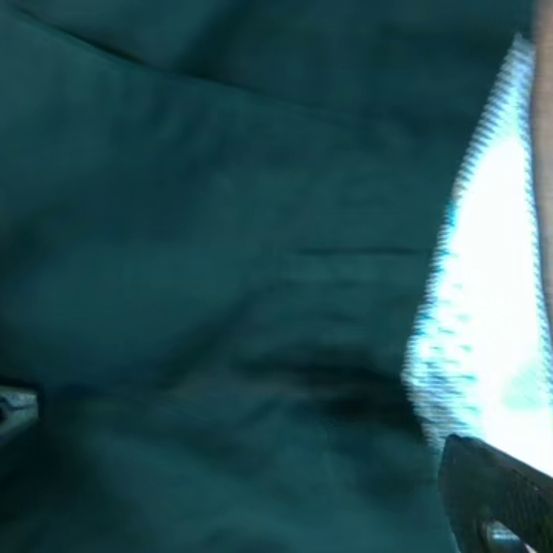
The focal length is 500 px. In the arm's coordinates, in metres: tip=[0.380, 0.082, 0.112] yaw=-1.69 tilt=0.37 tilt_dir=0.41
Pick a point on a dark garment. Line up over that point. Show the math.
Dark garment: at (149, 171)
Going straight down, the gripper lands at: (268, 328)
Gap right in the picture ≈ -0.051 m
Gap up in the picture ≈ 0.065 m
Picture right, in the arm's axes = (cos(yaw), sin(yaw)) = (cos(-1.69), sin(-1.69)) = (-0.119, -0.993)
Picture up, in the arm's axes = (-sin(yaw), cos(yaw)) = (0.993, -0.119)
Move = gap right × picture right + gap up × picture up = -0.051 × (-0.119, -0.993) + 0.065 × (0.993, -0.119) = (0.071, 0.043) m
Goal = tip + move = (0.380, 0.082) + (0.071, 0.043) = (0.451, 0.125) m
Distance to move = √(0.071² + 0.043²) = 0.083 m
Lined up before the move (within 0.02 m)? 0.083 ≥ 0.02, so no
